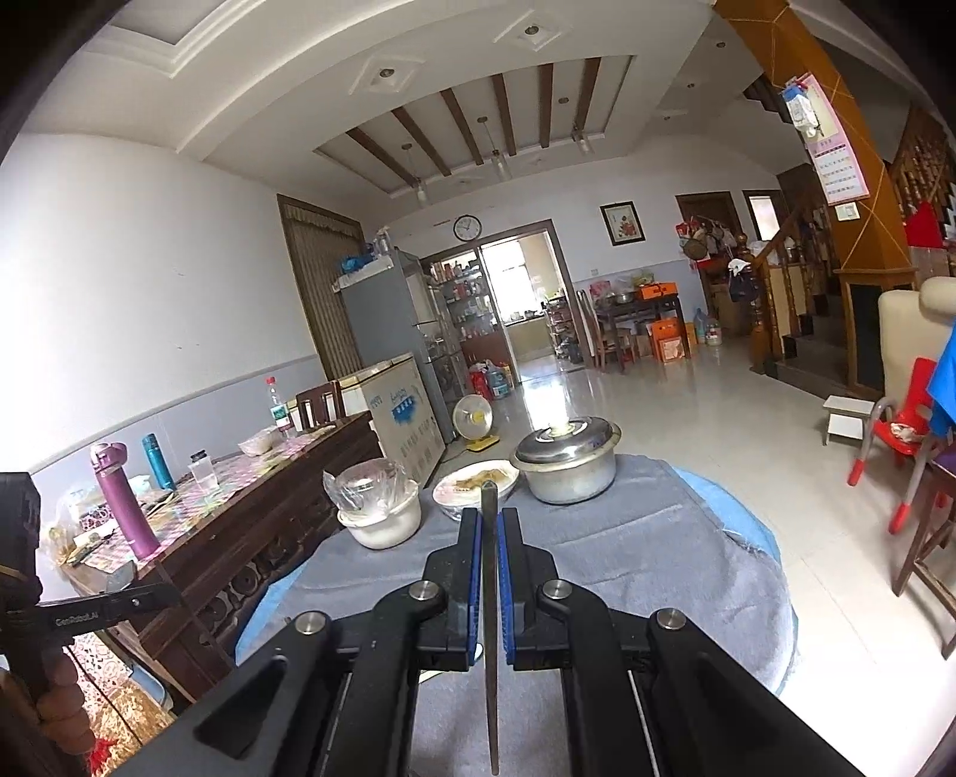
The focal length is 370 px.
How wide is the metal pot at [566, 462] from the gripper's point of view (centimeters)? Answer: 17.0cm.
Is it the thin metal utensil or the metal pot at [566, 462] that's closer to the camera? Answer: The thin metal utensil.
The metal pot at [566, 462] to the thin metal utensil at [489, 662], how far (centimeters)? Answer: 53.5cm.
